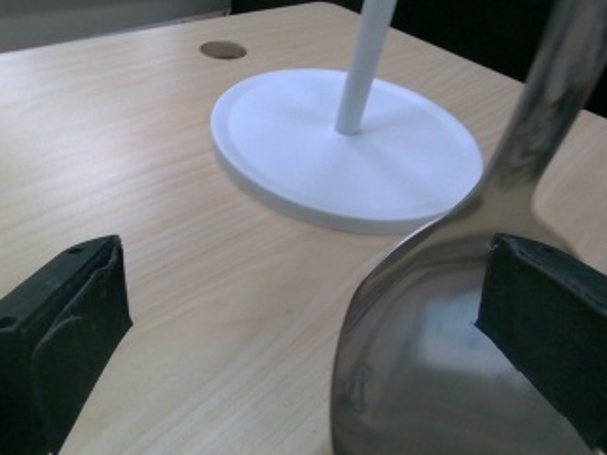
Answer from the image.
<question>Tell me: the surface at (x=141, y=200) or the surface at (x=247, y=112), which is nearer the camera?</question>
<answer>The surface at (x=141, y=200)</answer>
<question>what is distance between the surface at (x=162, y=334) and the surface at (x=492, y=120)
Don't use digits.</question>
<answer>Thirty-five centimetres</answer>
<question>What's the camera's distance to the surface at (x=200, y=63)? Don't use digits.</question>
<answer>Thirty-nine centimetres</answer>
<question>depth of the surface at (x=97, y=200)
Don't use digits.</question>
<answer>Twenty-four centimetres</answer>
<question>Distance from camera to the surface at (x=162, y=334): does it exceed 23 centimetres? True or false?</question>
<answer>False</answer>
